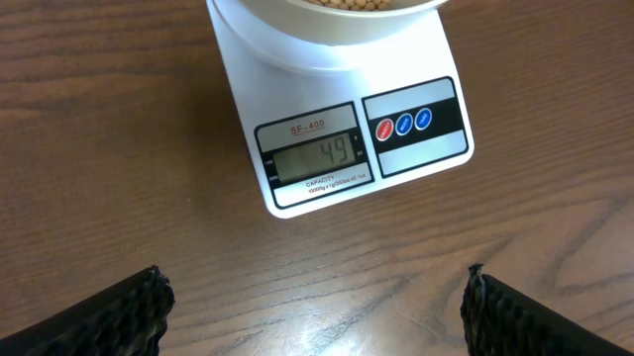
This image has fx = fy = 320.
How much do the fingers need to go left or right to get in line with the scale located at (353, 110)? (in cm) 2.3 centimetres right.
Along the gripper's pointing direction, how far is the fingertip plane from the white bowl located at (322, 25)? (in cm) ~8.5 centimetres.
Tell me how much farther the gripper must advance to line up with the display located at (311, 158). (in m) ~0.121 metres.
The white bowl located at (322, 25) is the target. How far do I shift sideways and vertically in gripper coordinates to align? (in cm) 0.2 centimetres right, 7.1 centimetres up.
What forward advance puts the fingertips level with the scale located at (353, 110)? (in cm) ~13.8 centimetres.
